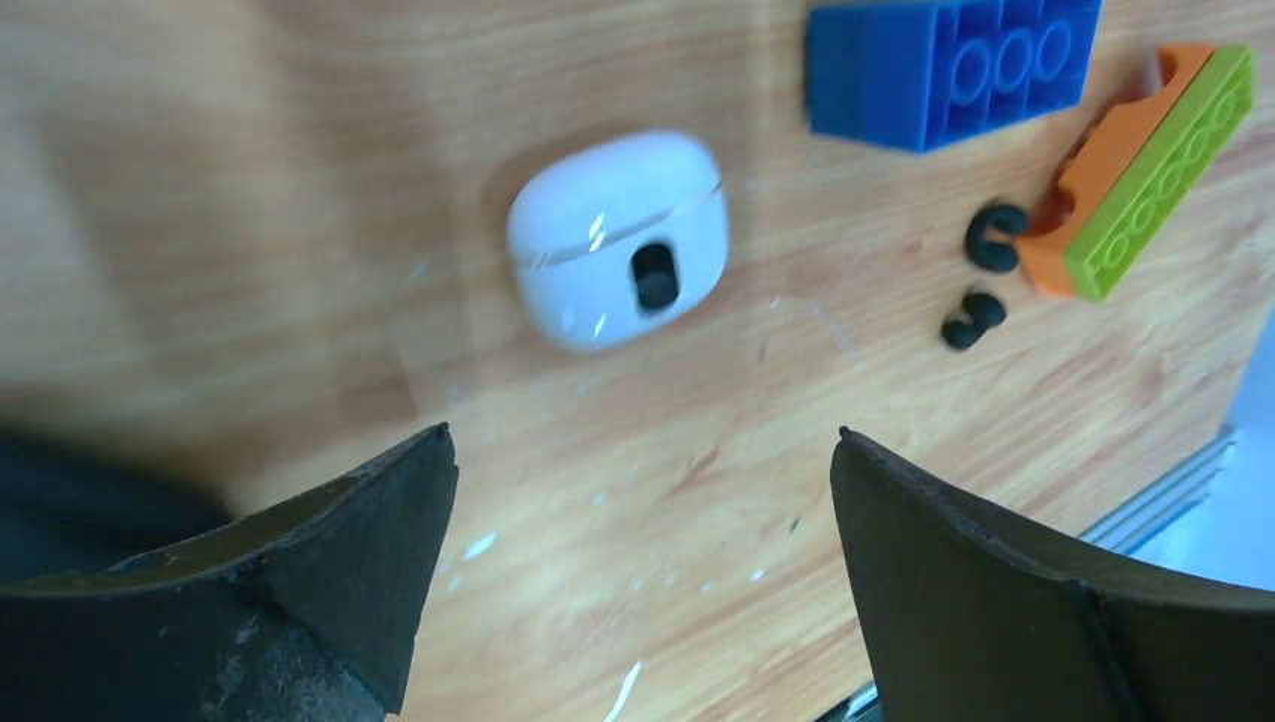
- Teleop here, how wide is the white charging case so I can set the jaws in cm?
- Probably around 5.2 centimeters.
- What is the distance between the white charging case at (617, 229) and the blue brick at (931, 74), measured point to point in cm?
- Somewhere around 8.2 centimeters.
